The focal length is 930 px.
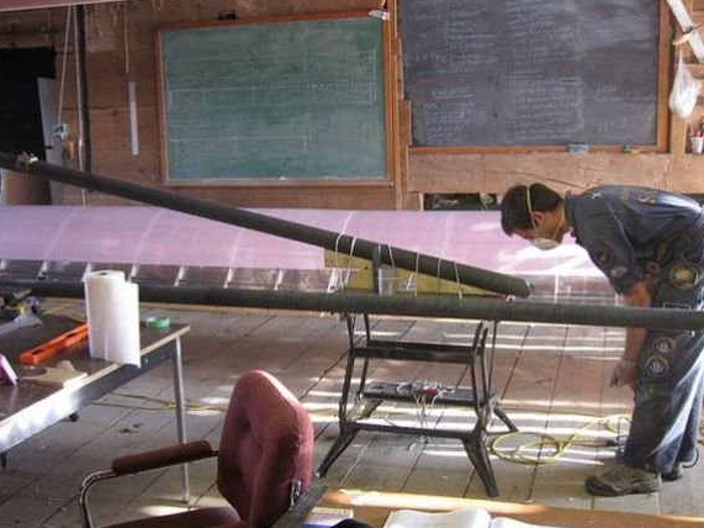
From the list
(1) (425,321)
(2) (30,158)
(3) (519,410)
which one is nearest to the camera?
(2) (30,158)

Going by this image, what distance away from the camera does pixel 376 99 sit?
7.22 m

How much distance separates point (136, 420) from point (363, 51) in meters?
3.71

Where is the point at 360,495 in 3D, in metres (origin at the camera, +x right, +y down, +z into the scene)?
(0.02, 0.50, 2.00)

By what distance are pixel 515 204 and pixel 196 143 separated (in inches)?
180

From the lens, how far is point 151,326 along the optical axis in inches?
134

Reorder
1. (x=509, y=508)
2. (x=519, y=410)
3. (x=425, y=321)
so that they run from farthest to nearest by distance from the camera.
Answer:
(x=425, y=321), (x=519, y=410), (x=509, y=508)

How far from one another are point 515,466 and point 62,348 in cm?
200

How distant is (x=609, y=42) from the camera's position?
21.9 feet

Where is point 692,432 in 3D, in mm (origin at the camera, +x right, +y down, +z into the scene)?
(1424, 705, 3918)

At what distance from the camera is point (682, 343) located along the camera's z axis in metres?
3.62

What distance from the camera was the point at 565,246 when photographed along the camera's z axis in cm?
525

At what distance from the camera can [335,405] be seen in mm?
4780

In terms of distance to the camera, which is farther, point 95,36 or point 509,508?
point 95,36

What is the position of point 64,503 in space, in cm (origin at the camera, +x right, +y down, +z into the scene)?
(-114, 95, 366)

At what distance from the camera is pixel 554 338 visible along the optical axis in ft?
19.7

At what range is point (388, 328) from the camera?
6.24 meters

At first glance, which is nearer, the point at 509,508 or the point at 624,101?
the point at 509,508

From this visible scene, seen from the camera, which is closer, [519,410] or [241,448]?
[241,448]

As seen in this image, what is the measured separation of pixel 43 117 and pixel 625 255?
6401 millimetres

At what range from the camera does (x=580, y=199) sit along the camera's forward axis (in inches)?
146

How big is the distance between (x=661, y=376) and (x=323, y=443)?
1.53 m

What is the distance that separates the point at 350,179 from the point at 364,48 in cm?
100
